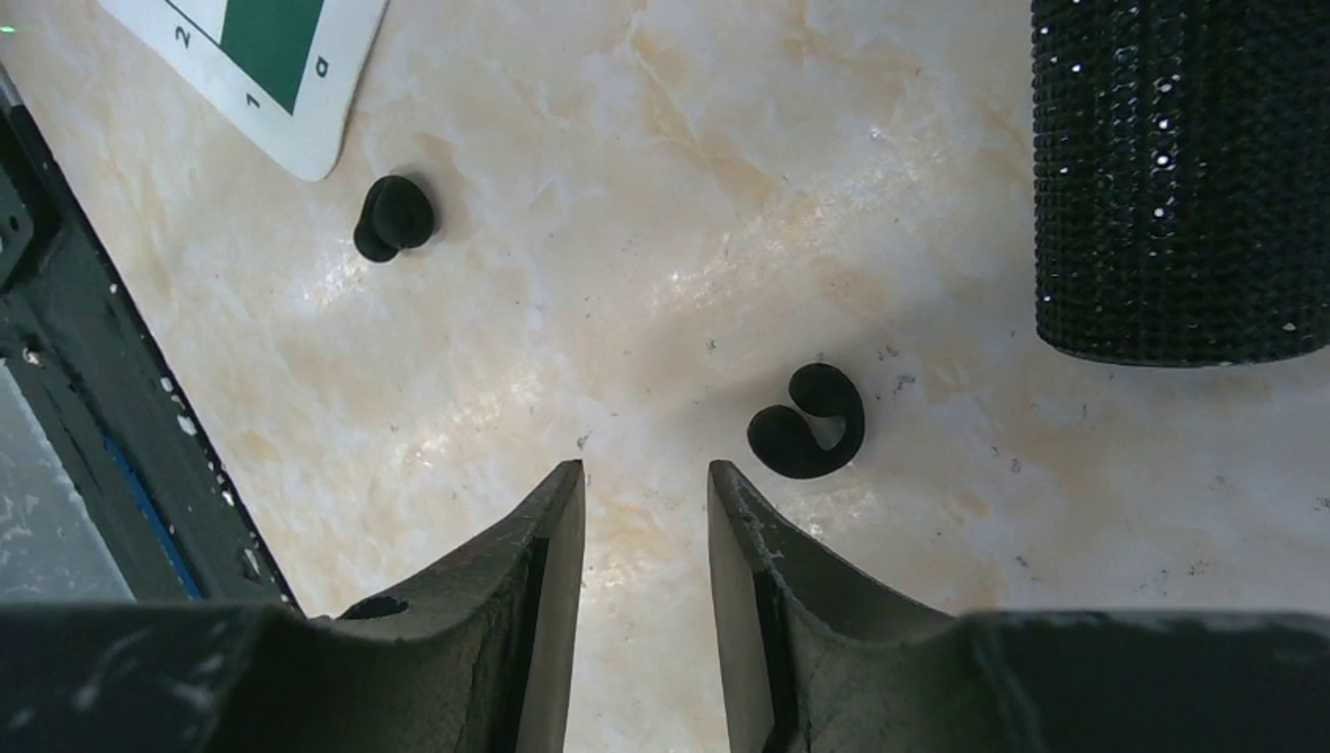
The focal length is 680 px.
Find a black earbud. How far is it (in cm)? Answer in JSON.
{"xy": [824, 392], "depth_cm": 14.9}
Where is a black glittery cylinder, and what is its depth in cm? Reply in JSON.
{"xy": [1180, 82], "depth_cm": 8.8}
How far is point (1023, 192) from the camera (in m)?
0.127
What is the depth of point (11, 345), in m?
0.320
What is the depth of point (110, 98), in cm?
24.6
